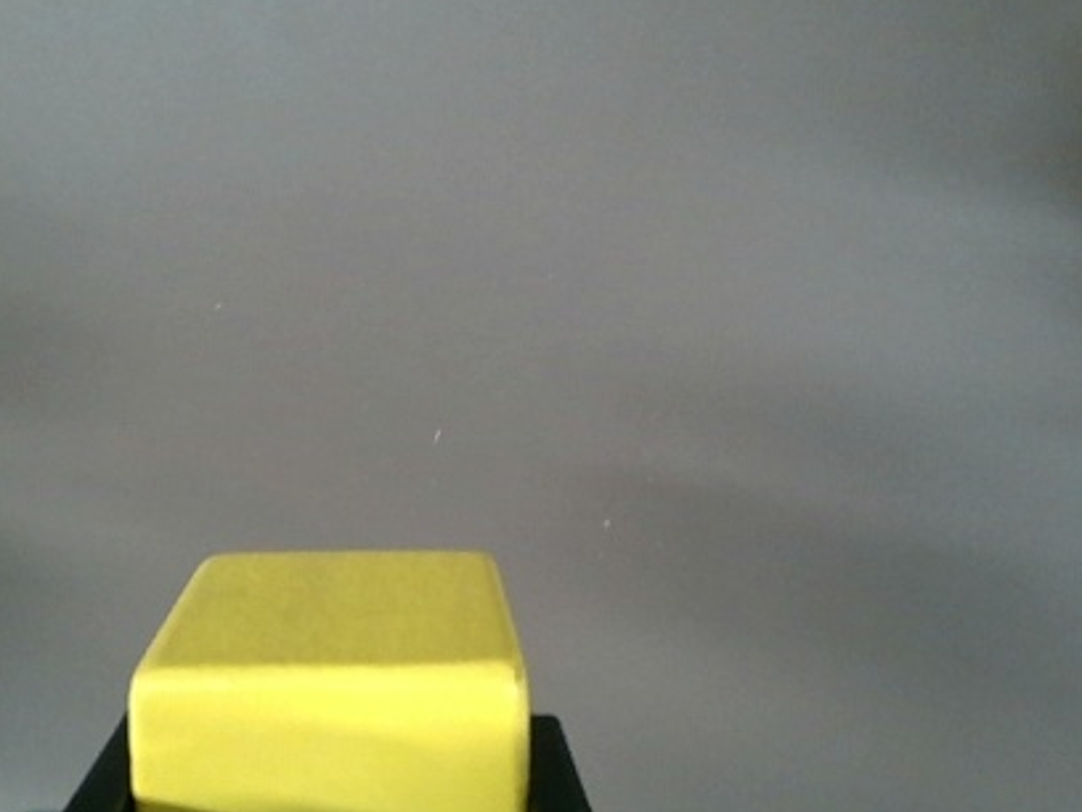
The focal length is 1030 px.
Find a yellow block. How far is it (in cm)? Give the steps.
Position in the image: (332, 776)
Edge pixels: (131, 788), (526, 788)
Apparent size = 526 - 131 = 395 px
Actual size ≈ 4.9 cm
Distance = focal length · actual size / apparent size = 1030 · 4.9 / 395 = 12.8 cm
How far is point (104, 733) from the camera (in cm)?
60.4
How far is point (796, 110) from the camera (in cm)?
46.8
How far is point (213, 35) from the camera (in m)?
0.495
